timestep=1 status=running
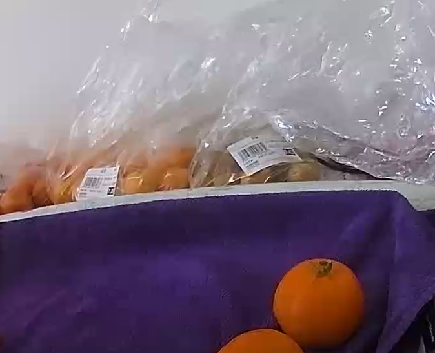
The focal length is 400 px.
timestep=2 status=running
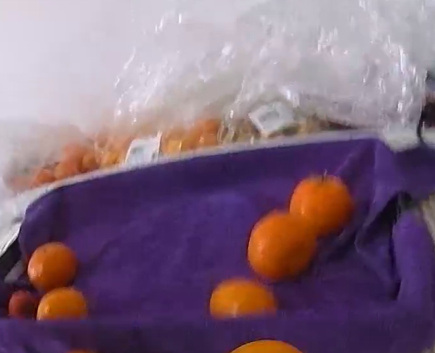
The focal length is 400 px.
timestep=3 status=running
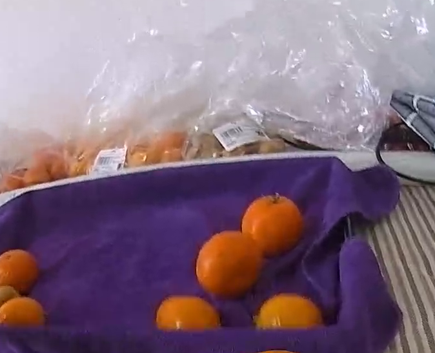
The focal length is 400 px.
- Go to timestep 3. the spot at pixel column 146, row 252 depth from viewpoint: 31 centimetres.
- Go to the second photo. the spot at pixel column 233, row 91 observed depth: 47 centimetres.
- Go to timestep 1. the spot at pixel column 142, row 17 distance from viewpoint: 40 centimetres.
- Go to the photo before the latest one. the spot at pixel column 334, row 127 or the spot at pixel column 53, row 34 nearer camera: The spot at pixel column 334, row 127.
